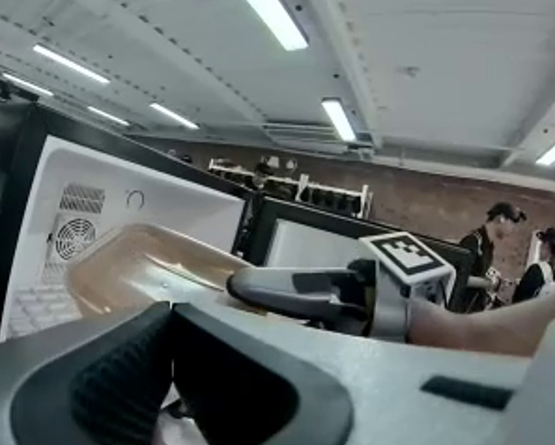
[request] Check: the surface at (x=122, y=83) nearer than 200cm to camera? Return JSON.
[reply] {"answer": false}
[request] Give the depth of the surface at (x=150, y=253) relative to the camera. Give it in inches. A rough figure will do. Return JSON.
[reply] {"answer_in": 10}
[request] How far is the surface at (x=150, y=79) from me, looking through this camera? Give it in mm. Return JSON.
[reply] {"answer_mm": 3582}
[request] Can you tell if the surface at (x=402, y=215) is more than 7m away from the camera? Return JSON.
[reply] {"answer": false}
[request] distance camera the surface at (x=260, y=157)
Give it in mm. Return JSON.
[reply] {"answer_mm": 4815}
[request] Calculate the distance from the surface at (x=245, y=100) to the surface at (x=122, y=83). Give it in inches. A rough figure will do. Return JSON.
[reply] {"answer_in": 77}
